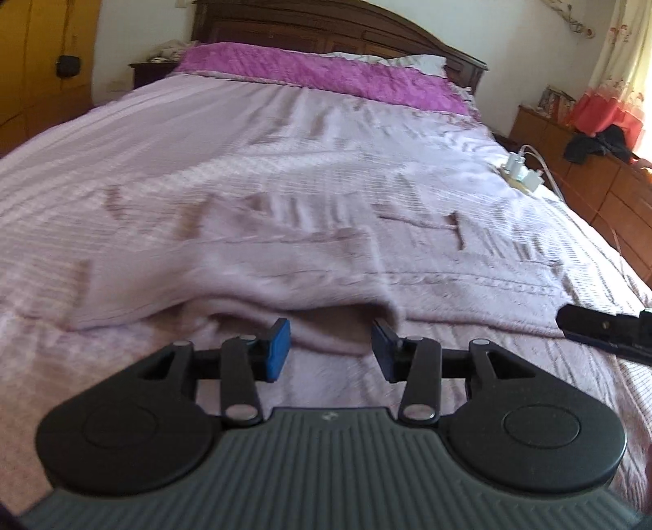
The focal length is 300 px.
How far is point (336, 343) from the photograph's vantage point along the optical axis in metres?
0.21

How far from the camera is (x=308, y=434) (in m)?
0.06

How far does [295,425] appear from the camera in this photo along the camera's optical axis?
0.06 m

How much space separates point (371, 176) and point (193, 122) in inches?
16.51

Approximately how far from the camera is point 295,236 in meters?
0.30

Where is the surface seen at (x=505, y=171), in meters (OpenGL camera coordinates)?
(0.594, 0.275, -0.890)

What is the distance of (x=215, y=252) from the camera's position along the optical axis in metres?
0.24

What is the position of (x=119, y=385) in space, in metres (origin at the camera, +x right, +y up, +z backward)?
(-0.057, -0.036, -0.061)

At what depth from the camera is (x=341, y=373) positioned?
0.19 meters

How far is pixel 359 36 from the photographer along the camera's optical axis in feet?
5.52

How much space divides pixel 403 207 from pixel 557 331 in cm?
26.7

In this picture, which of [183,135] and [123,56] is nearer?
[183,135]

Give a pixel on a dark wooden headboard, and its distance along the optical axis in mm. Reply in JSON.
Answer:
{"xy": [326, 28], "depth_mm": 1628}

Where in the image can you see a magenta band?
[326,78]

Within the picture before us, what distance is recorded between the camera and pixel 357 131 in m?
0.76

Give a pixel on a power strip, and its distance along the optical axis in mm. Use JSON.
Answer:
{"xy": [519, 171], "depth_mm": 829}

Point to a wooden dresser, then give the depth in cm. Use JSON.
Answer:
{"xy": [578, 163], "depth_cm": 140.9}

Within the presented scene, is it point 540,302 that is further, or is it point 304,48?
point 304,48

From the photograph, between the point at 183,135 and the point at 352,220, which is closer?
the point at 352,220

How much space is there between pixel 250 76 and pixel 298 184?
1.15m

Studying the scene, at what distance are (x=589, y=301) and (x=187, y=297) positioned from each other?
21.02 inches

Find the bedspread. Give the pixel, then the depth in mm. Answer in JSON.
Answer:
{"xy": [203, 134], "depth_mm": 529}
